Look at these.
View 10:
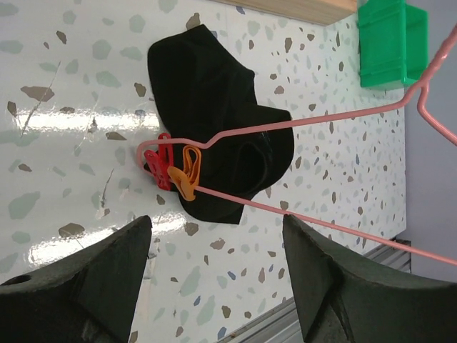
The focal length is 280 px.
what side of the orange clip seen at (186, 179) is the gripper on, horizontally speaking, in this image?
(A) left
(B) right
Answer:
B
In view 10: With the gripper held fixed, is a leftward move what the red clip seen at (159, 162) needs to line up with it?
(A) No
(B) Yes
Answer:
A
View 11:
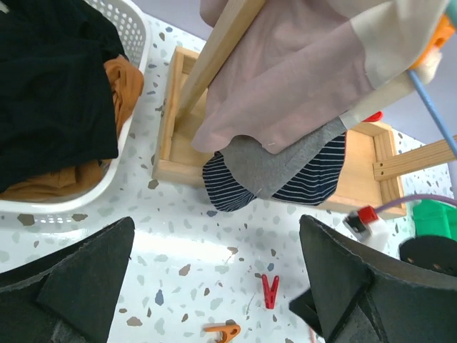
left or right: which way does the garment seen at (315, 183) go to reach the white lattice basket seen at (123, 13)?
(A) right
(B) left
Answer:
B
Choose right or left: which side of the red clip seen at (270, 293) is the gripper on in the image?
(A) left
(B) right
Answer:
A
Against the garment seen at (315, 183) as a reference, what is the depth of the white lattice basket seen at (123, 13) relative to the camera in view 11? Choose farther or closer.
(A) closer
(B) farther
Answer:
B
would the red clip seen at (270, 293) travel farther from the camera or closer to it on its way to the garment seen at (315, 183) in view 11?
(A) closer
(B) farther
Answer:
A
